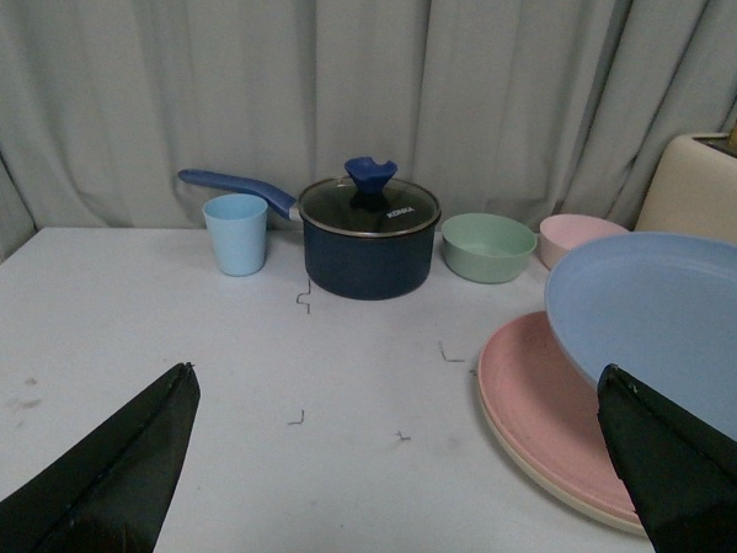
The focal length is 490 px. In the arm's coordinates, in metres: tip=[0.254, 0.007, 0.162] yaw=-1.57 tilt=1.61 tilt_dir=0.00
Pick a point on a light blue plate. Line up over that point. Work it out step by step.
Light blue plate: pixel (657, 313)
Going straight down, the gripper lands: below the picture
Offset right in the picture: about 0.254 m
Offset up in the picture: about 0.250 m
Picture right, in the arm's axes = (cos(yaw), sin(yaw)) = (cos(-1.57), sin(-1.57)) = (0.001, -1.000)
Picture up, in the arm's axes = (-sin(yaw), cos(yaw)) = (1.000, 0.001)
Move = offset right * picture right + offset up * picture up = 0.254 * (0.001, -1.000) + 0.250 * (1.000, 0.001) = (0.250, -0.254) m
Target = tip + move = (0.254, 0.007) + (0.250, -0.254) = (0.504, -0.247) m
Length of the move = sqrt(0.250^2 + (-0.254)^2) = 0.356 m
Lined up to begin with (within 0.02 m)? 0.356 >= 0.02, so no
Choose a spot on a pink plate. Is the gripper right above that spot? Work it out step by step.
Pink plate: pixel (540, 411)
Going straight down, the gripper lands: below the picture
Offset right in the picture: about 0.170 m
Offset up in the picture: about 0.229 m
Picture right, in the arm's axes = (cos(yaw), sin(yaw)) = (cos(-1.57), sin(-1.57)) = (0.001, -1.000)
Picture up, in the arm's axes = (-sin(yaw), cos(yaw)) = (1.000, 0.001)
Move = offset right * picture right + offset up * picture up = 0.170 * (0.001, -1.000) + 0.229 * (1.000, 0.001) = (0.229, -0.170) m
Target = tip + move = (0.254, 0.007) + (0.229, -0.170) = (0.483, -0.163) m
Length of the move = sqrt(0.229^2 + (-0.170)^2) = 0.285 m
Lined up (within 0.02 m)? 0.285 >= 0.02, so no
